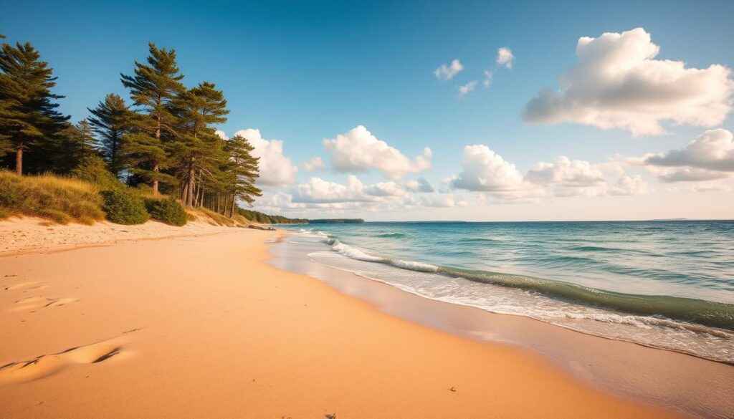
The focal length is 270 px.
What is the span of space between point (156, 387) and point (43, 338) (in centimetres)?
210

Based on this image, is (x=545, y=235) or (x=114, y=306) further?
(x=545, y=235)

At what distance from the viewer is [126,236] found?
1452 cm

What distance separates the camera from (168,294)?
16.8 ft

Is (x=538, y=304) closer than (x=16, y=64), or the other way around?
(x=538, y=304)

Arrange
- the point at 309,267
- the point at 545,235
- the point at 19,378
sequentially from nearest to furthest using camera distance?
the point at 19,378, the point at 309,267, the point at 545,235

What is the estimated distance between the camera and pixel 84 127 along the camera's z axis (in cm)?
4184

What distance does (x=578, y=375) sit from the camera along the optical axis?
121 inches

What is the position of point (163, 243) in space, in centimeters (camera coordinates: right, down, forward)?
(-987, 167, 1311)

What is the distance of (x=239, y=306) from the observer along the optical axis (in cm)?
476

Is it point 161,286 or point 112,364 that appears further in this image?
point 161,286

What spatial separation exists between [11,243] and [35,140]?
2486 cm

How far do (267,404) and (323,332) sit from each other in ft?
5.55

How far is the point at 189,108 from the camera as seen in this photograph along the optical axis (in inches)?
1096

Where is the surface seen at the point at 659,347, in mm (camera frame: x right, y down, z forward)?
(4253, 2014, 3928)

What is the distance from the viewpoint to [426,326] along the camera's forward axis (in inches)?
176

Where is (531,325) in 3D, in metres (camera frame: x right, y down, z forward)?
(2.90, 2.05, 4.76)

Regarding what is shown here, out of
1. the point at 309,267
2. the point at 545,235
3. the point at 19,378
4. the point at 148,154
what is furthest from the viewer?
the point at 545,235

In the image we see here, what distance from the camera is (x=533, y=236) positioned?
31625mm

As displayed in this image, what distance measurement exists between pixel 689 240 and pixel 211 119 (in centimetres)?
4764

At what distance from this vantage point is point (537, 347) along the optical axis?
3834 millimetres

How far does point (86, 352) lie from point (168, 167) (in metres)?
30.1

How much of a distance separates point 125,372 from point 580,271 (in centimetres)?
1330
